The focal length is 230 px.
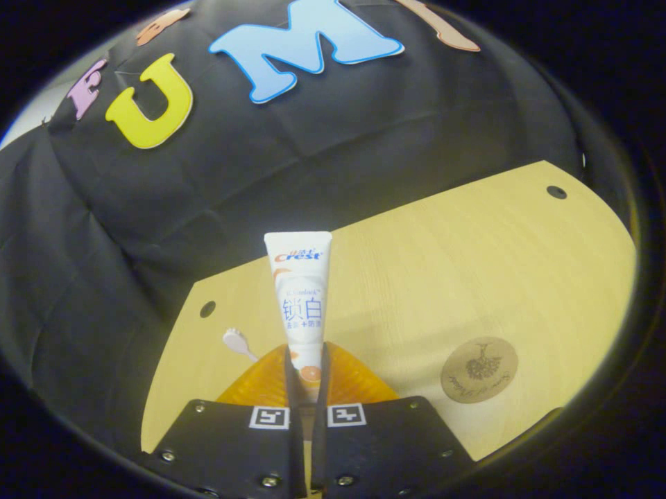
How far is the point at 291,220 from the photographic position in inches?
22.51

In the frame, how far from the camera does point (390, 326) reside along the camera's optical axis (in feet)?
0.919

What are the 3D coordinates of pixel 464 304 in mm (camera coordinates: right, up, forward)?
(177, -75, 259)

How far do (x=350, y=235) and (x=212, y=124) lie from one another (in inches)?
17.34

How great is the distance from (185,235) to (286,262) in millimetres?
627

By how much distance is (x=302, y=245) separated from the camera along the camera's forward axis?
0.434 feet

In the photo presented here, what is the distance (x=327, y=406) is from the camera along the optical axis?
72 mm

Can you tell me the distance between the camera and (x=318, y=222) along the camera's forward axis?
1.875 feet

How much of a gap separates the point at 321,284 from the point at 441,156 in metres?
0.478

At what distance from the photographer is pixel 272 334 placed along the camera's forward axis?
359 millimetres

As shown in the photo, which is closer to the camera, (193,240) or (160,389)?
(160,389)

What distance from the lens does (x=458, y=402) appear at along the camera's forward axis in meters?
0.162

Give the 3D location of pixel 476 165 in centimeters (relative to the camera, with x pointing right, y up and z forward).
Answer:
(35.0, 23.2, 43.6)

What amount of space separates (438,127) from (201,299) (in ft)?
2.594

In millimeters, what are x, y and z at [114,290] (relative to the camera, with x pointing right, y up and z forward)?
(-810, -150, 544)

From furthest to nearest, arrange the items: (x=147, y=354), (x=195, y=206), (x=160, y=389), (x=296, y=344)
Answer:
(x=147, y=354)
(x=195, y=206)
(x=160, y=389)
(x=296, y=344)

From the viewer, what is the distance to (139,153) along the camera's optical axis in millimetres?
417

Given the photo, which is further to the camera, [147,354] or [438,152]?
[147,354]

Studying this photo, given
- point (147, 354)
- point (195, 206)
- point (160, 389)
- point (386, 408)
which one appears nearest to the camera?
point (386, 408)

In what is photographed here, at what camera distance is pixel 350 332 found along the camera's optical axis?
29.7 cm

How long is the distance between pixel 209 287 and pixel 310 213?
39.0 cm

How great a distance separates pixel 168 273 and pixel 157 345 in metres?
0.383

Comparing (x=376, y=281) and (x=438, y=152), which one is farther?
(x=438, y=152)
